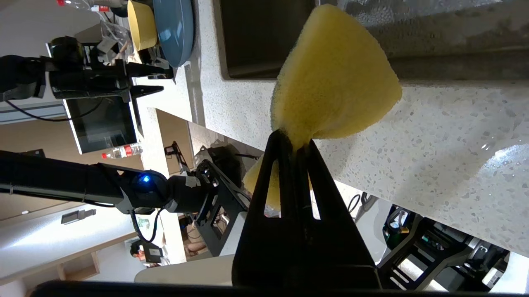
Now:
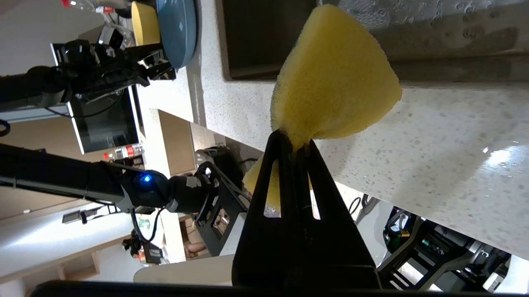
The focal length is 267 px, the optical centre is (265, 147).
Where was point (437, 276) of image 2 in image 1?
[436, 271]
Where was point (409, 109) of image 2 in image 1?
[410, 107]
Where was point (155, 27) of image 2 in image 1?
[151, 25]
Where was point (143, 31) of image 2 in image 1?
[140, 30]
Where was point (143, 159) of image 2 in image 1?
[141, 159]
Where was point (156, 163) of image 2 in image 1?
[154, 163]
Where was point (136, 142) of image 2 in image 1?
[134, 141]
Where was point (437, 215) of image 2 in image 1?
[440, 214]
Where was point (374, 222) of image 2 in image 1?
[374, 218]
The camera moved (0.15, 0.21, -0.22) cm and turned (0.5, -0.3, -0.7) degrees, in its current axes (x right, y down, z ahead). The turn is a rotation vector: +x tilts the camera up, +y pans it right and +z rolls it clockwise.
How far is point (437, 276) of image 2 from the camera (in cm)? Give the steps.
In image 1: (436, 271)
Lens distortion: small
With the camera's turn undone = (436, 271) rotated by (-0.5, 0.3, 0.7) degrees = (437, 276)
Shift in x = 437 - 437 = 0 px, too small to triangulate
Depth by eye: about 77.3 cm
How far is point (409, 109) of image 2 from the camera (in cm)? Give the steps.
In image 1: (410, 107)
Lens distortion: small
With the camera's turn undone = (410, 107) rotated by (-0.5, 0.3, 0.7) degrees = (412, 111)
Shift in x = 412 - 409 = 3 px, too small to triangulate
Depth by eye: about 19.6 cm
